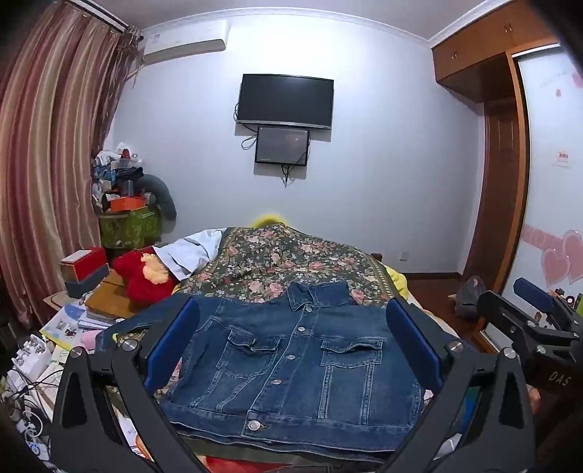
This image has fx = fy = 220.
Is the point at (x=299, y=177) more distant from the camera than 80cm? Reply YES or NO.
YES.
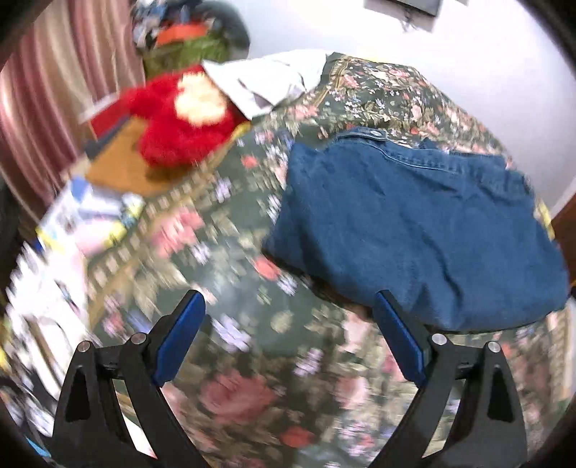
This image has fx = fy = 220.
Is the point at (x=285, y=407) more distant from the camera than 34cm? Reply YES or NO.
NO.
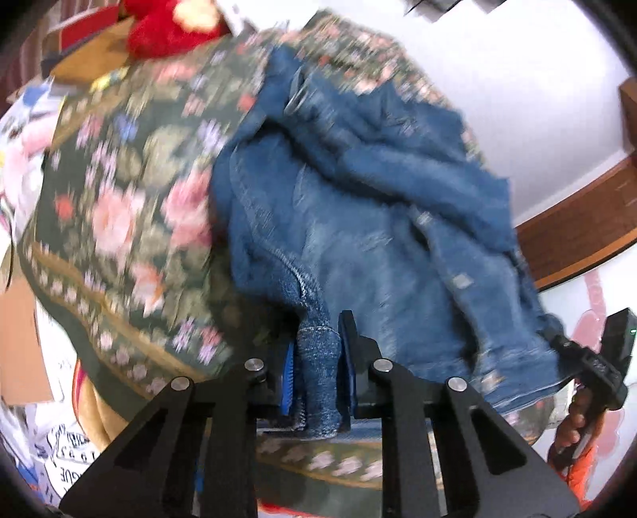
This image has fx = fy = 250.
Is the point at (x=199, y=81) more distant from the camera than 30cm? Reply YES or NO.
NO.
